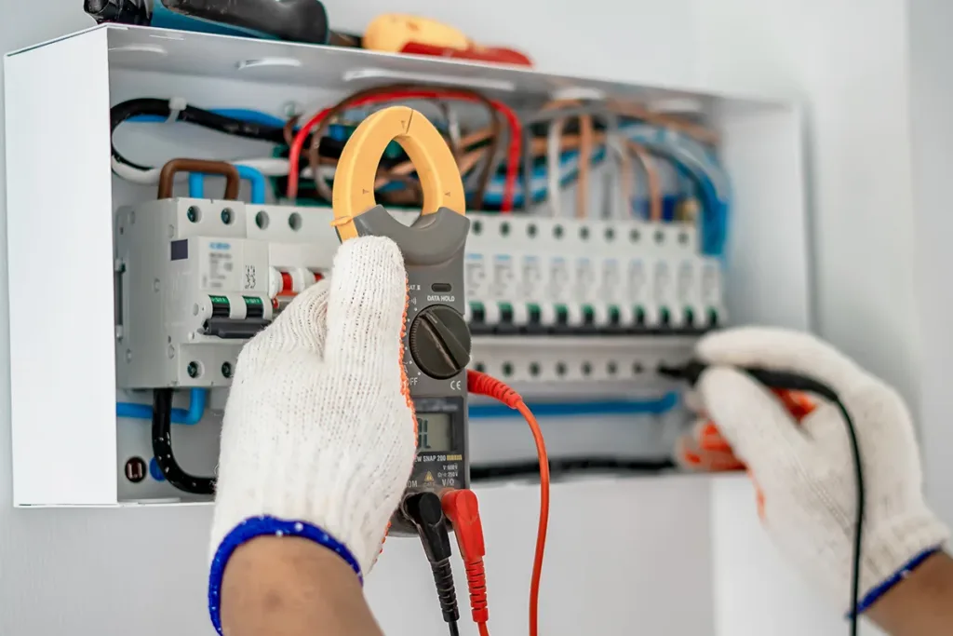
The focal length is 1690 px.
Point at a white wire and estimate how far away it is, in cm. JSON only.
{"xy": [250, 163], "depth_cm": 87.6}
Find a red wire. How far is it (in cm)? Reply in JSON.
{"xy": [419, 94], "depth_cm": 90.7}
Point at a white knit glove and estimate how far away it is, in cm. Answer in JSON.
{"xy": [323, 412], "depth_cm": 70.1}
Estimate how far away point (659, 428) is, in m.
1.02
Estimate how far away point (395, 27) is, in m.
0.89
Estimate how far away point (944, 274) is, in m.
0.96
